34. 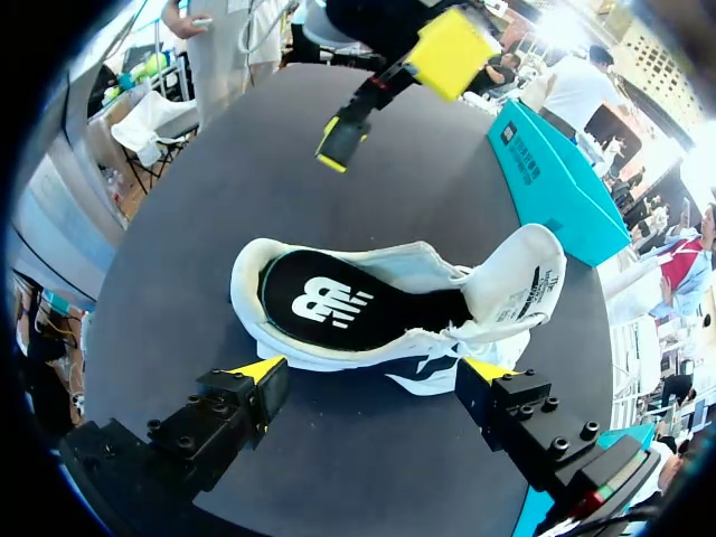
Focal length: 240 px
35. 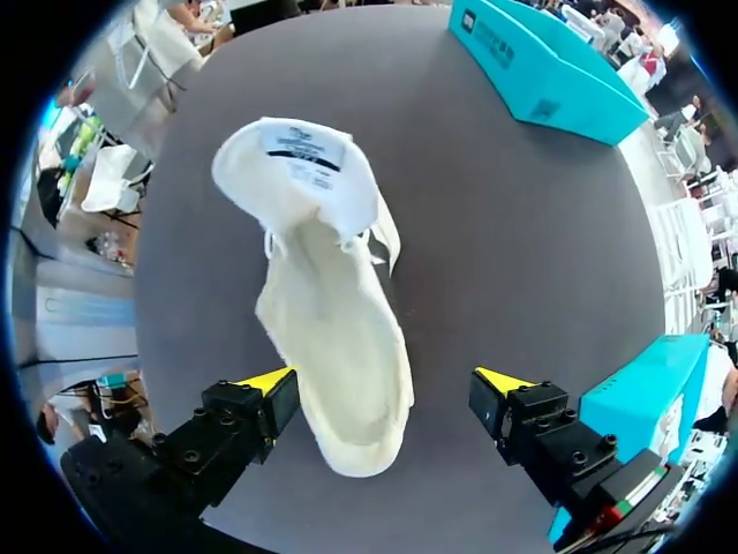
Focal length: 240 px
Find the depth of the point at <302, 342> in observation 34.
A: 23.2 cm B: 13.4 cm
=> B
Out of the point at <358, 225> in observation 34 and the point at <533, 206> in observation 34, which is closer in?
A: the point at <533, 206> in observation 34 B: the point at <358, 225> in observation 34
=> B
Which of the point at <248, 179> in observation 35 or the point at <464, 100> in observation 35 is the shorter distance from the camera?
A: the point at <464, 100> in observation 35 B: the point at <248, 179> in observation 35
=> B
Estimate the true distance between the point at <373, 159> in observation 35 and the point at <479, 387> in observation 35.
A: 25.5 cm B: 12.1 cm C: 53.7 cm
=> A
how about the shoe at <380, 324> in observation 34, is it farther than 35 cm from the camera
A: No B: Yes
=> A
